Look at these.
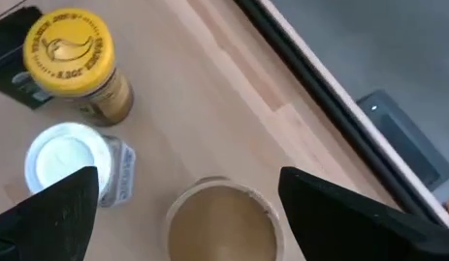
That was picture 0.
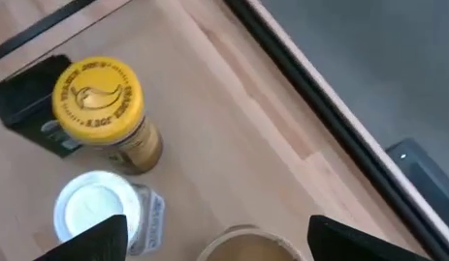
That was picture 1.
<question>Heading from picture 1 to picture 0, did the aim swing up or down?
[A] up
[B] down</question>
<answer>B</answer>
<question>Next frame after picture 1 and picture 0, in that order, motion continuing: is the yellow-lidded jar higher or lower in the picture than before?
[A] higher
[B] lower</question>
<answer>A</answer>
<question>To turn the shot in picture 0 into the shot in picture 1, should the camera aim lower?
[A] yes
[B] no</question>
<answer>B</answer>
